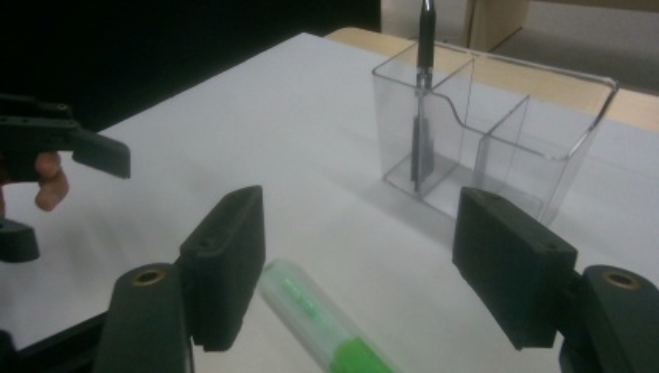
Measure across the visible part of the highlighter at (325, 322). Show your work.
True size ≈ 3.1 cm
Edges: (302, 342), (340, 310)
Size in the image = √((340 - 302)² + (342 - 310)²) = 50 px
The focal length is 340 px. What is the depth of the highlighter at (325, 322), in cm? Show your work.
Distance from the camera = focal length × true size / size in the image = 340 × 3.1 / 50 = 21.1 cm
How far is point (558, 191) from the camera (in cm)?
19.4
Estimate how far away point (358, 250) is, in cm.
25.1
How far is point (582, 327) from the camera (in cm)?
6.2
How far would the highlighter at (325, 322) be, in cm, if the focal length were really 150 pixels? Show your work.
Distance from the camera = focal length × true size / size in the image = 150 × 3.1 / 50 = 9.3 cm
